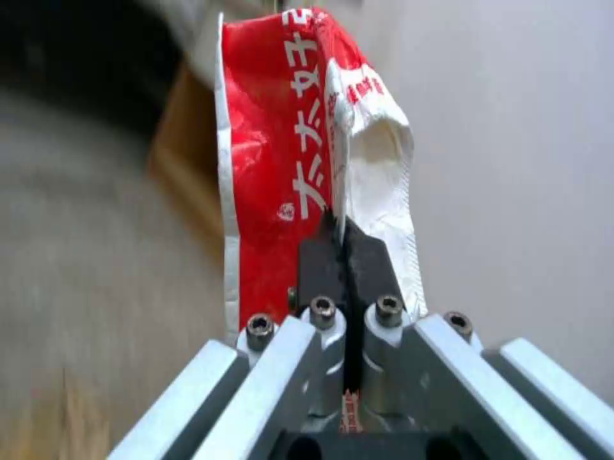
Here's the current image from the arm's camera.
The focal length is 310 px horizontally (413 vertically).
the spot at pixel column 50, row 125 distance from lens = 0.858 m.
the spot at pixel column 588, row 209 distance from lens = 0.765 m.
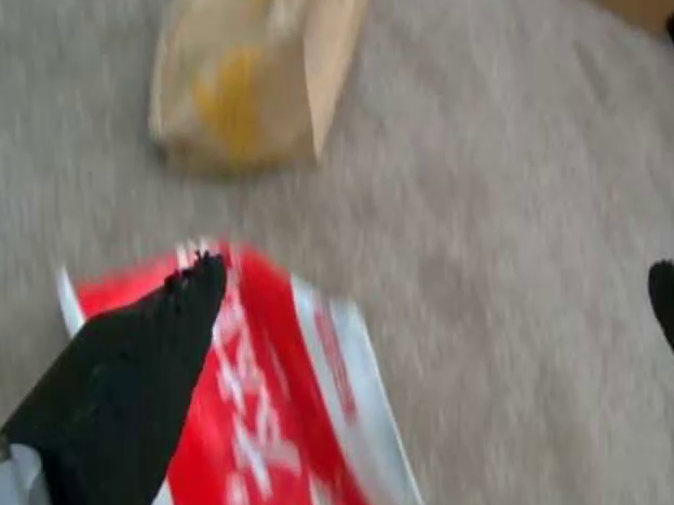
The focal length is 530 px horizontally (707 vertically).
the gold-brown wrapper at column 256, row 69 distance from lens = 0.258 m.
the red-and-white packet at column 288, row 471 distance from lens = 0.215 m.
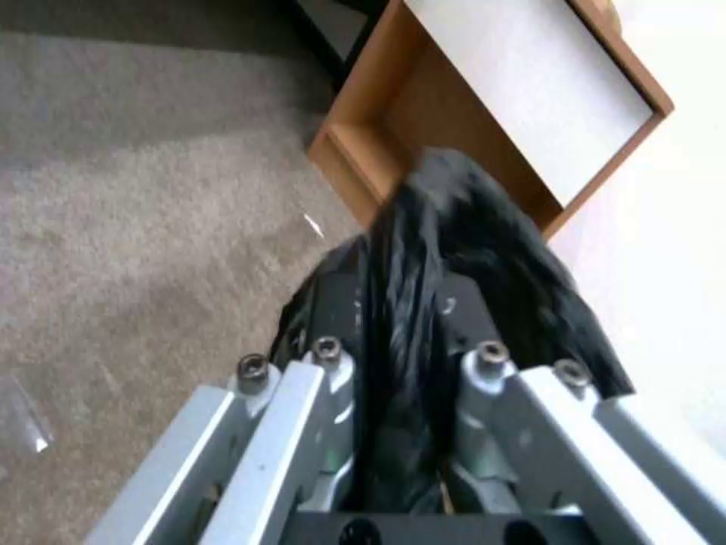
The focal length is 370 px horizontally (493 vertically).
the spot at pixel column 550, row 213 distance from lens = 0.634 m.
the black plastic bag liner at column 424, row 288 distance from lens = 0.108 m.
